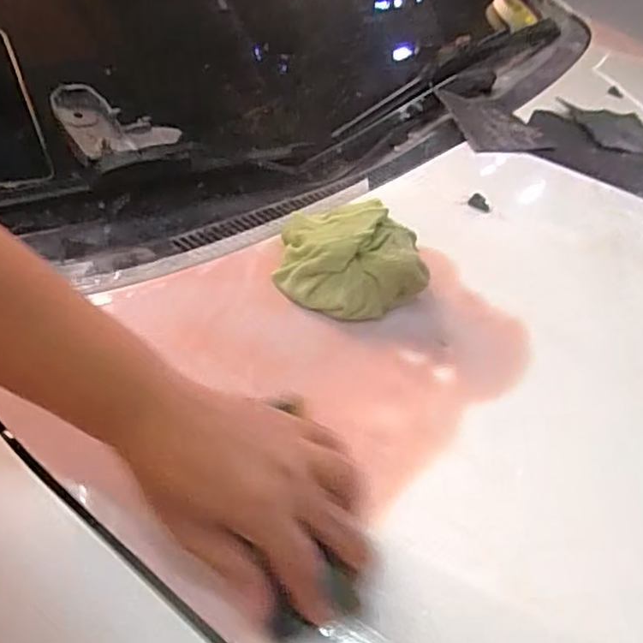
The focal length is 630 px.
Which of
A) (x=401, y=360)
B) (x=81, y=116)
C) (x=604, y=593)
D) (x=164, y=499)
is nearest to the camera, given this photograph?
(x=164, y=499)

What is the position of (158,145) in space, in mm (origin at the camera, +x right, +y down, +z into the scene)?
(-156, -166, 614)

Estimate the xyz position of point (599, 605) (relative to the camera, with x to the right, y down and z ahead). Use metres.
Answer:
(0.173, 0.178, 0.387)

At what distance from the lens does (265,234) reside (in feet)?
1.903

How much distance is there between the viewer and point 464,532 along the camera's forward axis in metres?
0.403

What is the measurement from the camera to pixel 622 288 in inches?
24.74

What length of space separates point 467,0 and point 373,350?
131.1cm

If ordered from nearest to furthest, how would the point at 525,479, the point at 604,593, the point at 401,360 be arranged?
the point at 604,593
the point at 525,479
the point at 401,360

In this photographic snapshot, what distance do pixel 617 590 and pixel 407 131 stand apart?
0.652 m

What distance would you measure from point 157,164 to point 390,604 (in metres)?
0.447

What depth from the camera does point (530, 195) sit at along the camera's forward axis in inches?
28.28

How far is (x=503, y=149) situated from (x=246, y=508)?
2.060ft

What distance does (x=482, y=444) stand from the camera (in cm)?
45.7

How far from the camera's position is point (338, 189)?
2.187 ft

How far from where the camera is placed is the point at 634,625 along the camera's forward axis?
0.383 meters

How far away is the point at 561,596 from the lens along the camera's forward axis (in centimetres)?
38.6

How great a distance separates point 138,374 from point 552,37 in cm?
126.2

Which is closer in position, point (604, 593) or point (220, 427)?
point (220, 427)

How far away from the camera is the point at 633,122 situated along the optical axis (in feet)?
3.247

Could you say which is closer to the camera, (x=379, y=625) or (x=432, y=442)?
(x=379, y=625)

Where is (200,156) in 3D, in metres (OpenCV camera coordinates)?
(-0.119, -0.160, 0.630)
